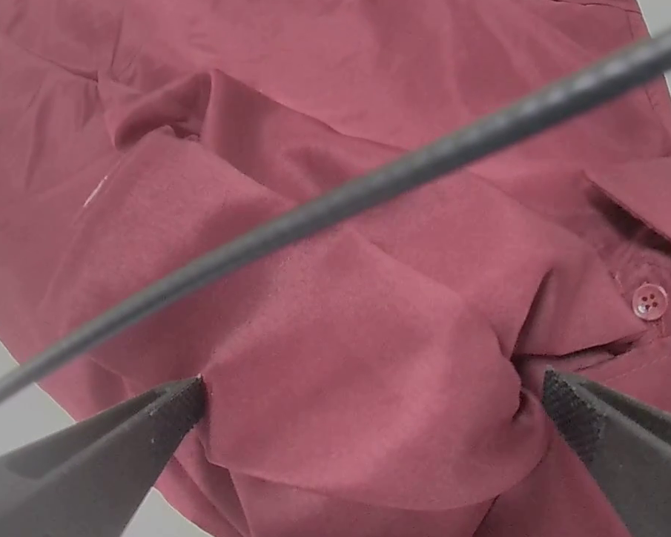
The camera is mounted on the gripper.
camera to point <59, 105> distance pls
Answer: 0.157 meters
What's the range from the camera to point <375, 74>?
Answer: 0.150 meters
depth from camera for point <216, 187>
Answer: 0.093 meters
Which is farther away in this picture, point <305, 17> or point <93, 491>?
Answer: point <305, 17>
I'd like the distance from the camera to point <325, 162>.
Answer: 0.111 meters
Please tell me the depth of point <577, 213> as seen from the camera.
Answer: 0.112 meters
How far would I have to move to get from point <375, 74> to point <93, 491> in a straight line?
Answer: 0.164 meters
